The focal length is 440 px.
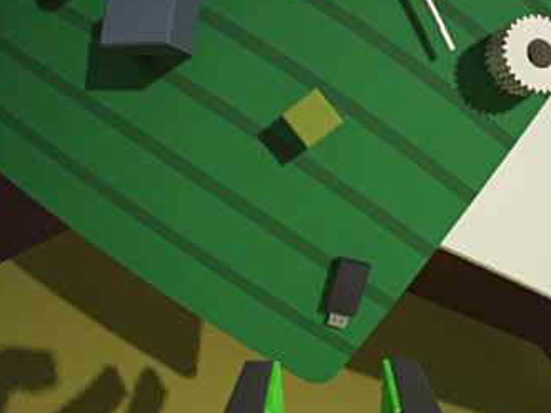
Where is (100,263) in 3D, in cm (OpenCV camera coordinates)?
(-26.8, 7.9, 63.4)

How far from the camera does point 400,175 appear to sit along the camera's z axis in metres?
0.183

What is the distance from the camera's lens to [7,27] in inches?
7.70

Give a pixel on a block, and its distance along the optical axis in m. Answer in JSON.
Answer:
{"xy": [312, 119], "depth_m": 0.167}

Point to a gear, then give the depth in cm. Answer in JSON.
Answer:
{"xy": [541, 52], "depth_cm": 15.3}

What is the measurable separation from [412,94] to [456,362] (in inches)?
28.61

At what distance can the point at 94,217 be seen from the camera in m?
0.206

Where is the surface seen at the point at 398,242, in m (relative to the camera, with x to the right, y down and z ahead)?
(0.054, 0.015, 0.188)

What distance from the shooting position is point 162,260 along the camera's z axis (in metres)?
0.205

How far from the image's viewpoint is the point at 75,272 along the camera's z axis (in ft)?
1.910

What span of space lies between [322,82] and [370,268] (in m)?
0.083

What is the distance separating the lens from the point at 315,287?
197 mm

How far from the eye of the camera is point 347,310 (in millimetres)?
190

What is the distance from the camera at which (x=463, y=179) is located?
17.9 centimetres

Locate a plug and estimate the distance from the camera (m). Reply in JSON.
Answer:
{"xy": [347, 290], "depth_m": 0.188}
